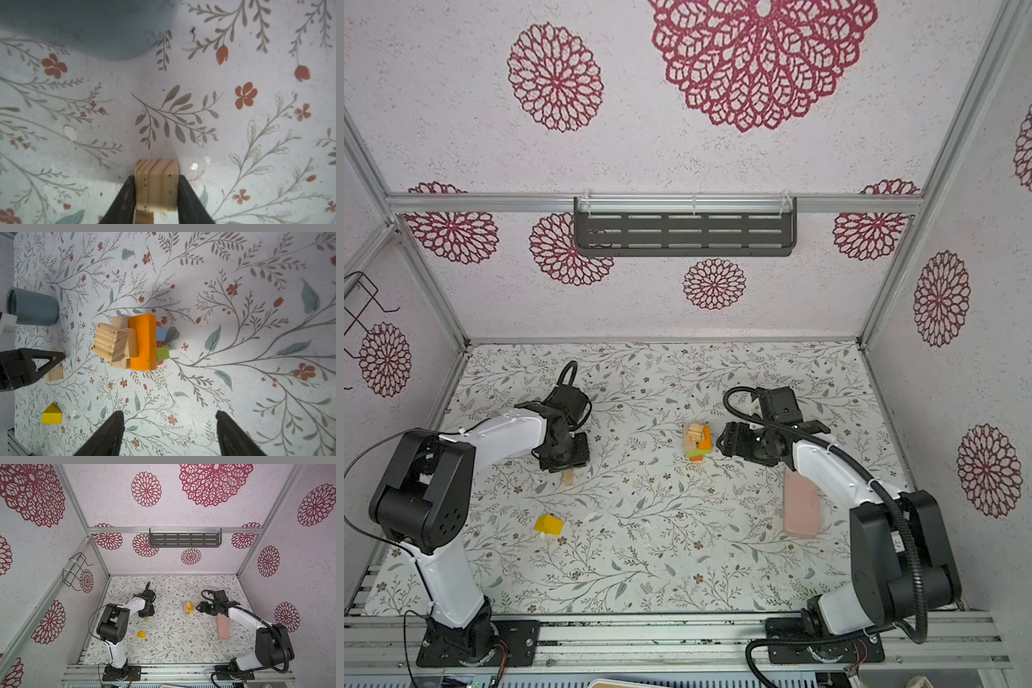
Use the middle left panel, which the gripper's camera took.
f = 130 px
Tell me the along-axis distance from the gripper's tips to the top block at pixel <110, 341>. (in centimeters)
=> 5.2 centimeters in the pointing direction.
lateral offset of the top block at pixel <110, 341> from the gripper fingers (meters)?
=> Maybe 0.056 meters to the left.
